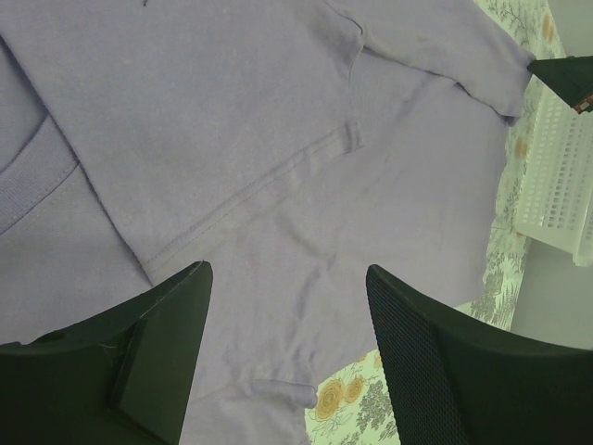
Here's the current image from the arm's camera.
Taken left-right from the claw, the cloth near (207, 129) is located 45 mm to the left.
Projected onto the approach axis, the distance from the fingertips to the cloth near (207, 129) comes to 89 mm.
